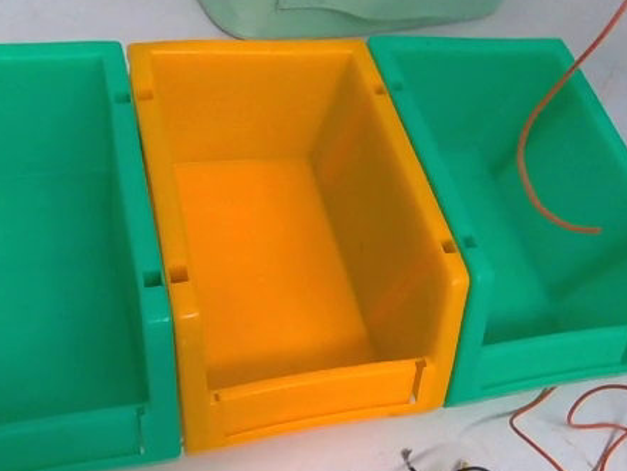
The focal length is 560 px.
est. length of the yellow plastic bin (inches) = 7.0
